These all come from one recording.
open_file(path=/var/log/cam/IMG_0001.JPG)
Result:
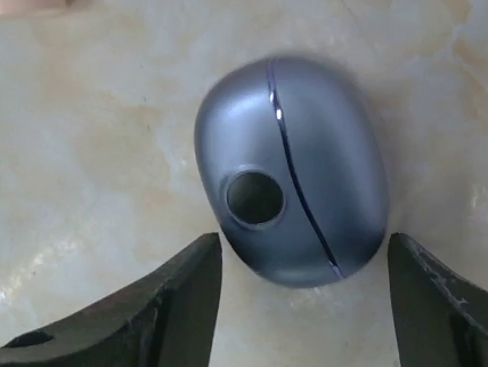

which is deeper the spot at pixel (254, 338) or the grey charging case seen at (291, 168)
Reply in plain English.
Of the spot at pixel (254, 338) and the grey charging case seen at (291, 168), the camera is farther from the spot at pixel (254, 338).
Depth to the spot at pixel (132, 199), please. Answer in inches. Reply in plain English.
The image puts the spot at pixel (132, 199) at a depth of 6.6 inches.
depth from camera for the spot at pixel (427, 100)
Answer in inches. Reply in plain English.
The estimated depth of the spot at pixel (427, 100) from the camera is 5.2 inches.
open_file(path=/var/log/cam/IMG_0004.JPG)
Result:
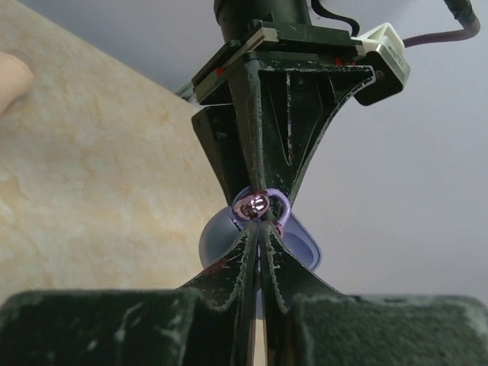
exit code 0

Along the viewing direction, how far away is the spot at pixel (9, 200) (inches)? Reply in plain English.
The spot at pixel (9, 200) sits 13.8 inches from the camera.
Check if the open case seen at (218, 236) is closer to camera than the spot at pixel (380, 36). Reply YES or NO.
YES
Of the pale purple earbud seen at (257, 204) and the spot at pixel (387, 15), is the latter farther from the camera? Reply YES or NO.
YES
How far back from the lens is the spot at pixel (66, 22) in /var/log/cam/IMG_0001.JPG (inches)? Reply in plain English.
The distance from the camera to the spot at pixel (66, 22) in /var/log/cam/IMG_0001.JPG is 6.1 inches.
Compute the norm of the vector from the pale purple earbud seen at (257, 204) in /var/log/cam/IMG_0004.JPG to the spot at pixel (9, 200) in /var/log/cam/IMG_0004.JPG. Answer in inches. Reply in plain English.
distance from the pale purple earbud seen at (257, 204) in /var/log/cam/IMG_0004.JPG to the spot at pixel (9, 200) in /var/log/cam/IMG_0004.JPG is roughly 12.2 inches
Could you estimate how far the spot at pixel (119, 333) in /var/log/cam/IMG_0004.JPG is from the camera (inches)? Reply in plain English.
The scene depth at the spot at pixel (119, 333) in /var/log/cam/IMG_0004.JPG is 1.3 inches.
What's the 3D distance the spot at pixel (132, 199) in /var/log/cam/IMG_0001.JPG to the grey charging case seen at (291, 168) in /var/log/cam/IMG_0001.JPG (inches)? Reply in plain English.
The distance separating the spot at pixel (132, 199) in /var/log/cam/IMG_0001.JPG and the grey charging case seen at (291, 168) in /var/log/cam/IMG_0001.JPG is roughly 2.7 inches.
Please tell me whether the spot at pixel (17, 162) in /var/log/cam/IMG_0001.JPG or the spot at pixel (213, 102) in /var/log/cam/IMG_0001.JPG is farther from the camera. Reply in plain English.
For the spot at pixel (17, 162) in /var/log/cam/IMG_0001.JPG versus the spot at pixel (213, 102) in /var/log/cam/IMG_0001.JPG, the deeper object is the spot at pixel (17, 162) in /var/log/cam/IMG_0001.JPG.
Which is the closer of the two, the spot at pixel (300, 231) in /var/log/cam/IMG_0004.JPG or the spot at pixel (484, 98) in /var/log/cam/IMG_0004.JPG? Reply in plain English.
Comparing the spot at pixel (300, 231) in /var/log/cam/IMG_0004.JPG with the spot at pixel (484, 98) in /var/log/cam/IMG_0004.JPG, the nearer to the camera is the spot at pixel (300, 231) in /var/log/cam/IMG_0004.JPG.
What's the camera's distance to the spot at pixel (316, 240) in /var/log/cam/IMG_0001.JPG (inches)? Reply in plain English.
The spot at pixel (316, 240) in /var/log/cam/IMG_0001.JPG is at a depth of 4.9 inches.
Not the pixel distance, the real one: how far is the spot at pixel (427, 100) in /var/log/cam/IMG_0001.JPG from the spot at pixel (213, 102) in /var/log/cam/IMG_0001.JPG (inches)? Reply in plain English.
A straight line from the spot at pixel (427, 100) in /var/log/cam/IMG_0001.JPG to the spot at pixel (213, 102) in /var/log/cam/IMG_0001.JPG would be 2.3 inches long.
